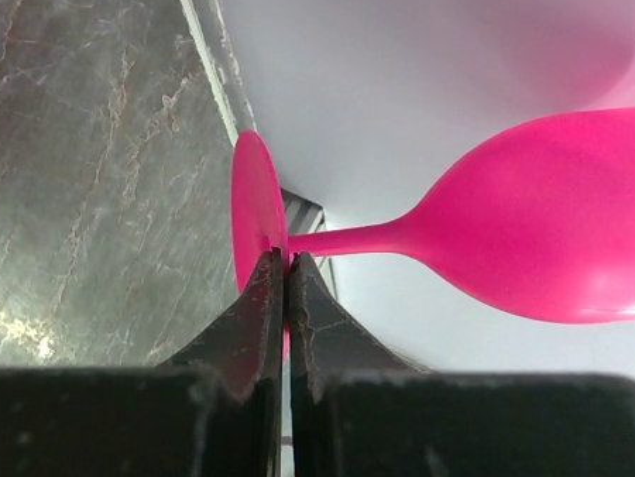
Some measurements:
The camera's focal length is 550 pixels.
I'd like to know the distance between point (16,267) and point (439,192). Use cm.
Answer:
About 14.8 cm, straight-line.
I'd like to know the distance between point (414,237) and point (604,161). Use cm.
Answer:
About 6.5 cm, straight-line.
I'd like to know the distance between point (484,229) and point (546,0). Use cm.
Answer:
About 9.1 cm, straight-line.
So which is further, point (274,33) or point (604,161)?
Answer:
Point (274,33), I'd say.
Tell me the distance from the viewpoint to point (484,229). Use cm.
Answer:
Depth: 17.9 cm.
please estimate depth for point (16,267)
Use cm.
Answer:
It's 18.4 cm away.
